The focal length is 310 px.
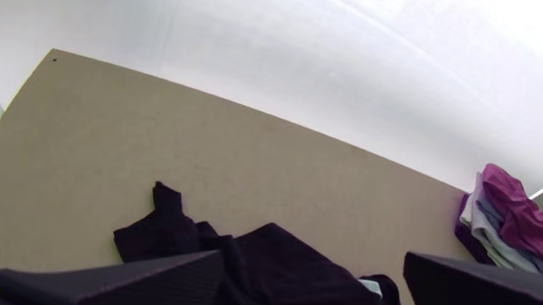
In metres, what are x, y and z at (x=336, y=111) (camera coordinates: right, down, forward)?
(0.127, -0.082, 0.590)

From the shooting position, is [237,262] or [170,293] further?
[237,262]

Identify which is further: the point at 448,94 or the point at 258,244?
the point at 448,94

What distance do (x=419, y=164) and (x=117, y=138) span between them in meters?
0.674

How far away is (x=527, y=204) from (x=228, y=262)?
61.6 centimetres

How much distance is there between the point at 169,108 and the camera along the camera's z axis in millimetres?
442

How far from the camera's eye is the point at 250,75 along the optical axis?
0.525 m

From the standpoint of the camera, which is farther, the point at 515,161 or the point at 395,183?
the point at 515,161

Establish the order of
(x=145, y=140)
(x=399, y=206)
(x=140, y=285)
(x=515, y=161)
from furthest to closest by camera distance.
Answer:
(x=515, y=161), (x=399, y=206), (x=145, y=140), (x=140, y=285)

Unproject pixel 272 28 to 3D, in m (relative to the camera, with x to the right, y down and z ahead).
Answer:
(-0.002, -0.195, 0.457)

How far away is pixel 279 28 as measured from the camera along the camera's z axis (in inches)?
18.05

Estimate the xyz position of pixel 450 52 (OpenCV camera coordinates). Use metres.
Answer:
(0.314, -0.189, 0.464)

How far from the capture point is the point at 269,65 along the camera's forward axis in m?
0.510

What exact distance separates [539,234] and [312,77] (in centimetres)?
60.1

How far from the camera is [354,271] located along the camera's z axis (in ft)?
1.335

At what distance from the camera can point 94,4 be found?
0.401m

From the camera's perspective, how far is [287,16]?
17.35 inches

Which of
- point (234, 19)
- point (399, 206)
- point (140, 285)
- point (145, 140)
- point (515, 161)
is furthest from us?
point (515, 161)

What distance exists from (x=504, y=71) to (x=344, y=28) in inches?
13.76

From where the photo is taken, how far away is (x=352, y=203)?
48.5 centimetres

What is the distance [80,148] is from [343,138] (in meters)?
0.505

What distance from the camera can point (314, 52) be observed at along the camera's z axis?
0.488 metres

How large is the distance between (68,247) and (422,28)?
584 millimetres
